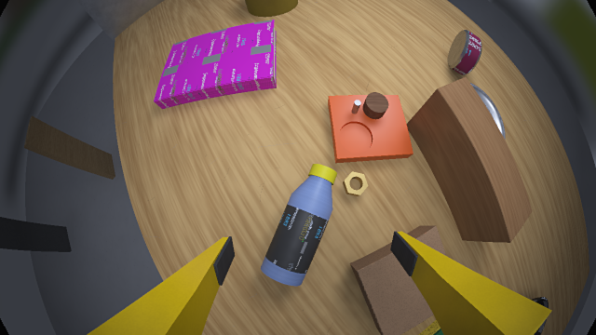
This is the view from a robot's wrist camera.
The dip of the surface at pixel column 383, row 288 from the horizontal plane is 0°.
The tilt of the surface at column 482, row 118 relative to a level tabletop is 0°.
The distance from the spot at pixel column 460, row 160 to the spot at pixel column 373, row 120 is 5 in.
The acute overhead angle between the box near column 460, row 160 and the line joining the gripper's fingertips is 66°.
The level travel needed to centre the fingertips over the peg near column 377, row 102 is 7 in.
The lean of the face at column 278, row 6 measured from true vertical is 0°.
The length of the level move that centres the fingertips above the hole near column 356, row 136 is 5 in.
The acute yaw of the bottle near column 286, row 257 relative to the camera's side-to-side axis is 68°.
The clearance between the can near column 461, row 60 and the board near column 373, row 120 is 6 in.
